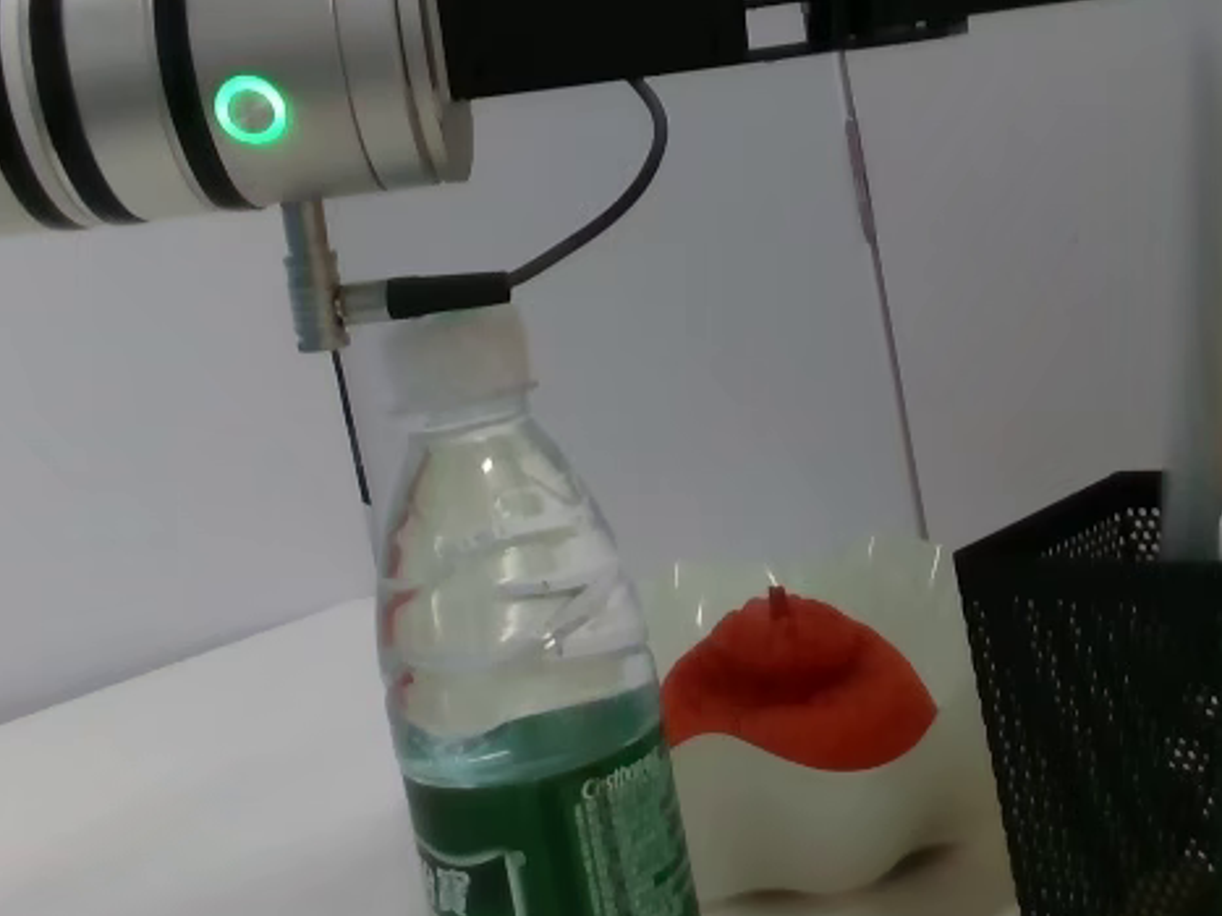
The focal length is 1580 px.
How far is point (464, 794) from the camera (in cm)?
32.8
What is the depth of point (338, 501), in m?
0.919
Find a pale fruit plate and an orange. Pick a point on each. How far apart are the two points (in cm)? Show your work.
Pale fruit plate: at (851, 854), depth ~ 40.6 cm
Orange: at (799, 697), depth ~ 45.1 cm
Offset across the image ~ 3.1 cm
Depth offset = 45.1 - 40.6 = 4.5 cm
Total distance = sqrt(offset across the image**2 + depth offset**2) = sqrt(3.1**2 + 4.5**2) = 5.5 cm
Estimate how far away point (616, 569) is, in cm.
34.3
